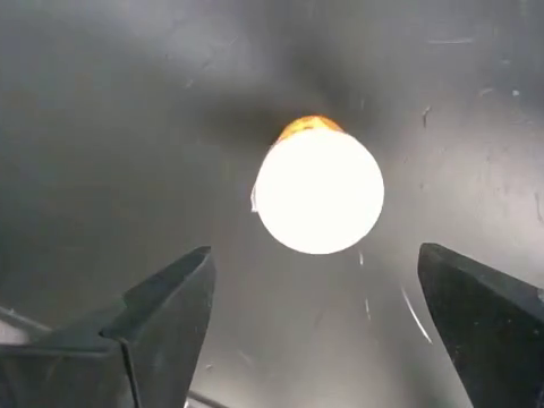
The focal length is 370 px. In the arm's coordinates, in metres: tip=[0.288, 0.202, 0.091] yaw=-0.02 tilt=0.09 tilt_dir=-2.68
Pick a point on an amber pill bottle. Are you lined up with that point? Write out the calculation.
Amber pill bottle: pixel (320, 189)
Spot straight below the gripper: (325, 229)
Gap right in the image ≈ -0.002 m
Gap up in the image ≈ 0.014 m
Image right, in the arm's axes = (cos(yaw), sin(yaw)) = (cos(-0.02), sin(-0.02)) = (1.000, -0.020)
Image up, in the arm's axes = (-sin(yaw), cos(yaw)) = (0.020, 1.000)
Move = gap right × image right + gap up × image up = -0.002 × (1.000, -0.020) + 0.014 × (0.020, 1.000) = (-0.002, 0.014) m
Target = tip + move = (0.288, 0.202) + (-0.002, 0.014) = (0.286, 0.216) m
Length of the move = √((-0.002)² + 0.014²) = 0.014 m
Lined up (within 0.02 m)? 0.014 < 0.02, so yes
